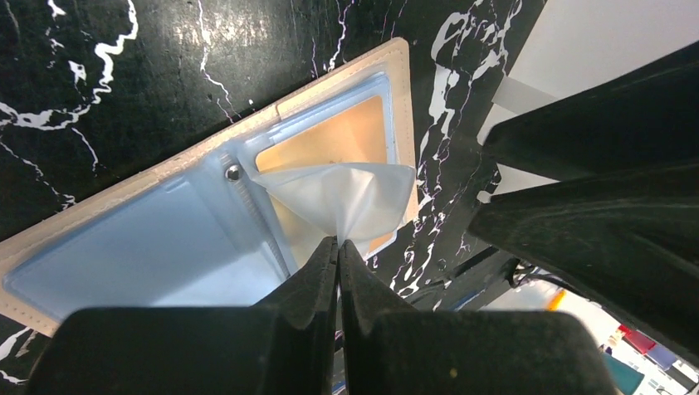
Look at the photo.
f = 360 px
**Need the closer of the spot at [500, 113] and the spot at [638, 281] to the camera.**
The spot at [638, 281]

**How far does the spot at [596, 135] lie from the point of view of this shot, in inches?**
Approx. 4.7 in

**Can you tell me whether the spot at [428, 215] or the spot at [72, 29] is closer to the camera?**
The spot at [72, 29]

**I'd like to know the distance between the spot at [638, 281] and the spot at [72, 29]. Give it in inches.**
Approx. 6.2 in

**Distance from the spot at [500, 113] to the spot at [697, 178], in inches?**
Approx. 5.3 in

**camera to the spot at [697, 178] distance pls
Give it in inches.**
Approx. 3.1 in

